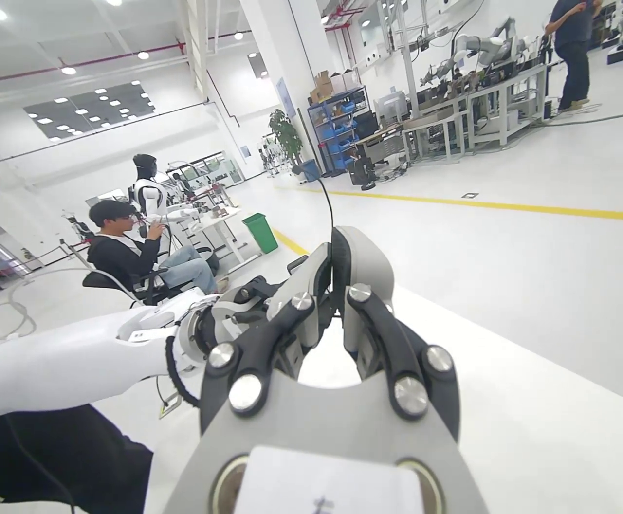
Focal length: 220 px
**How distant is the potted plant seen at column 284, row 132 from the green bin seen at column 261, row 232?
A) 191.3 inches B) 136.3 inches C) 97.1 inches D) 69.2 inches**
B) 136.3 inches

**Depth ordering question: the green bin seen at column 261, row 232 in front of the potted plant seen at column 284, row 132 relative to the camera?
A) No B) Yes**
B) Yes

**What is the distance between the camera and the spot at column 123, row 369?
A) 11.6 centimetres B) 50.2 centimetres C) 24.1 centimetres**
C) 24.1 centimetres

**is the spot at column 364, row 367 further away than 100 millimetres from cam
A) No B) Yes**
A) No

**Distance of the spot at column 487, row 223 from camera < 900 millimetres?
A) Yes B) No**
B) No

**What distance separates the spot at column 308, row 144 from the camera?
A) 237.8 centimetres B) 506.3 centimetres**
B) 506.3 centimetres

